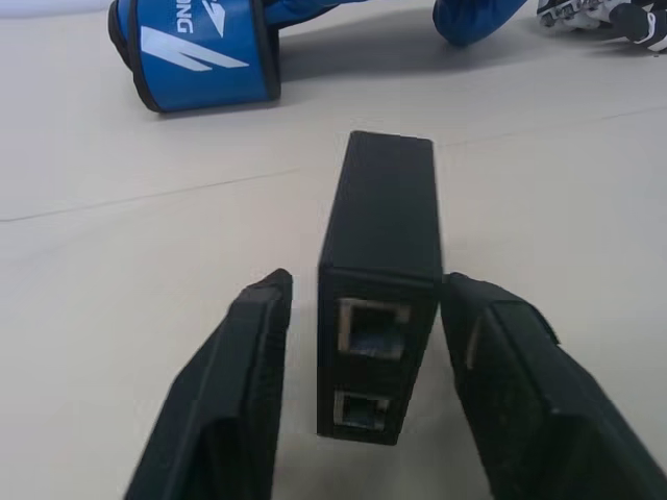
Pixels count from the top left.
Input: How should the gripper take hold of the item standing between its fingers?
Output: Close the fingers gently and evenly on its two opposite sides.
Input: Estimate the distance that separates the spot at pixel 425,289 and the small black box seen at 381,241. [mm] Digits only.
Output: 14
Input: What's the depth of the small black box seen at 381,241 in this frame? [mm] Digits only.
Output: 80
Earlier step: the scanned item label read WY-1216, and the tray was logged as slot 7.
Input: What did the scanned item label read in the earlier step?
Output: WY-1216
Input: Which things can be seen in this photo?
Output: Black block-shaped device, gripper fingers, blue item with white lettering, metallic item, pale surface
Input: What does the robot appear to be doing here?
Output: Grasping or releasing a small object
